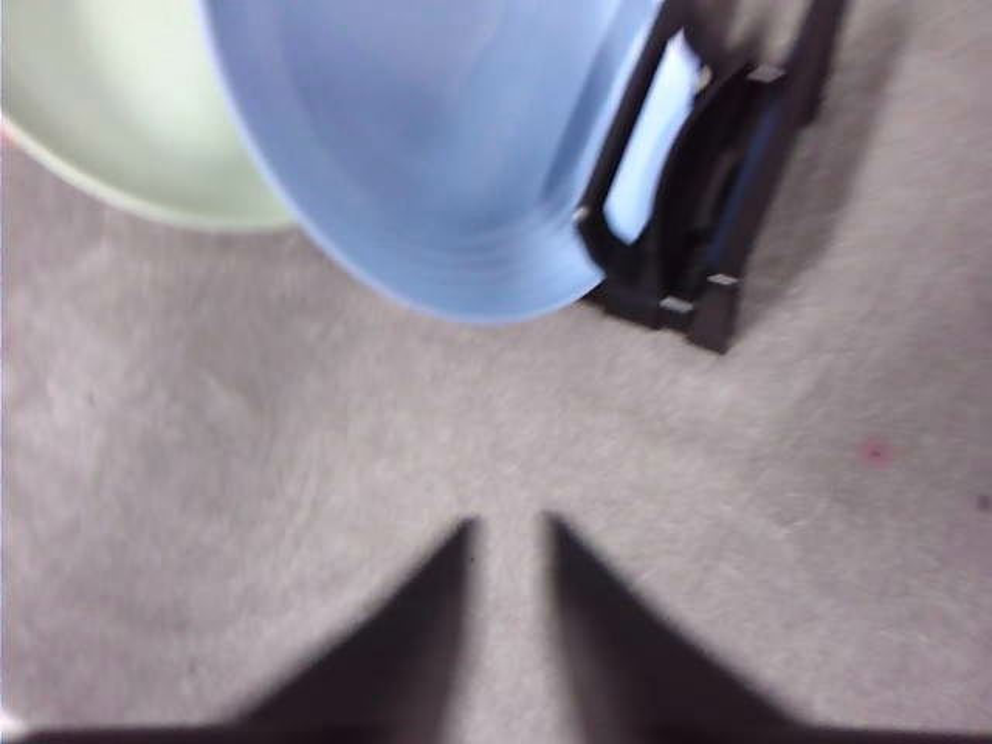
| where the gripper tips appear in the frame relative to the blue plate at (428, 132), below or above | below |
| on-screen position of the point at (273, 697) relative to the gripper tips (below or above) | below |
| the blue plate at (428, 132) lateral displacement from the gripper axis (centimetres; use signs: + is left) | 3 |
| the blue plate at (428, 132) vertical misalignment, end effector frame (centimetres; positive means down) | -6 |
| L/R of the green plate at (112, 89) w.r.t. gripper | left |
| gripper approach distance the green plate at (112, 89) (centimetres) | 19 |
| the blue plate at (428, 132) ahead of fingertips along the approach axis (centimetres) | 15 |
